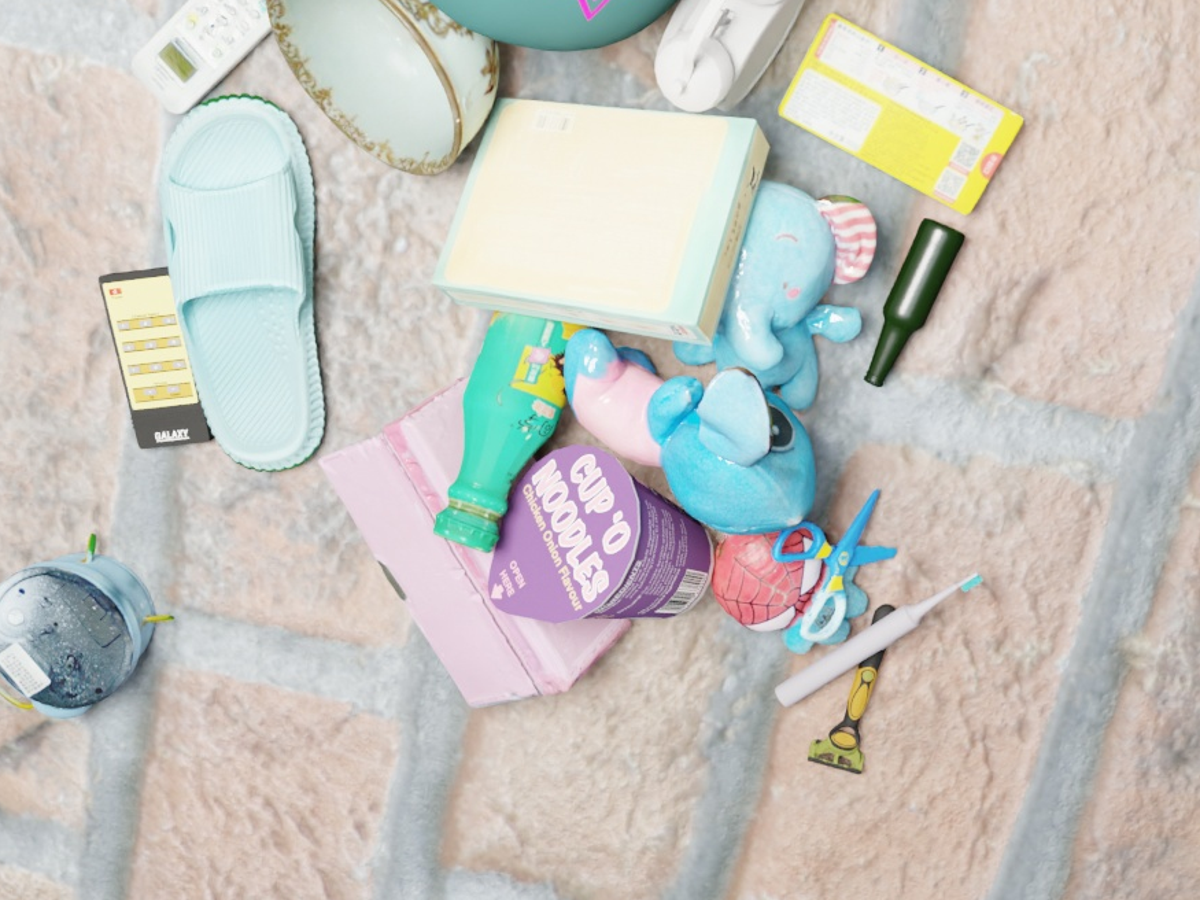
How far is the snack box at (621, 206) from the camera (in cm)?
81.9
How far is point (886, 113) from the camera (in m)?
0.851
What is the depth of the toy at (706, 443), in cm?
83.5
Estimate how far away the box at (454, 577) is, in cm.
94.5
